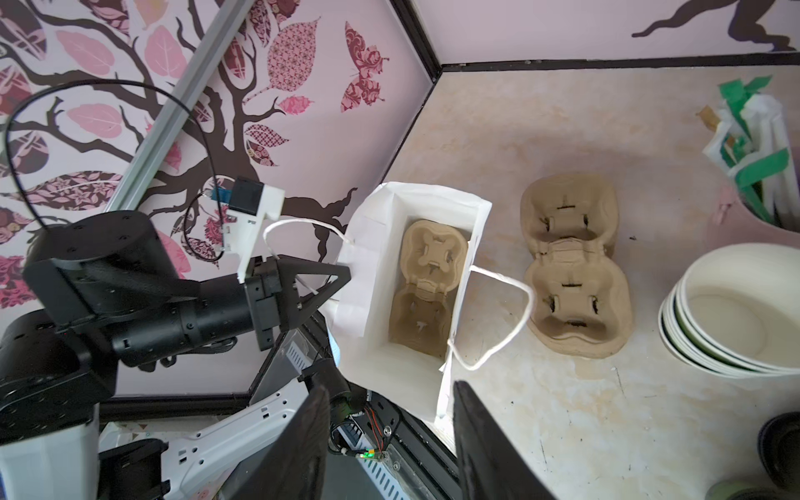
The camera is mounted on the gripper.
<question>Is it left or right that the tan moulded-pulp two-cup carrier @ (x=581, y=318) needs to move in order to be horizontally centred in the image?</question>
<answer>Left.</answer>
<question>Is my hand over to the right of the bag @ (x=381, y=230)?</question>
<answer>Yep.</answer>
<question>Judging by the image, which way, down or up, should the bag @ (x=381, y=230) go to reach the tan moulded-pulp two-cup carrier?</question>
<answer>Down.</answer>
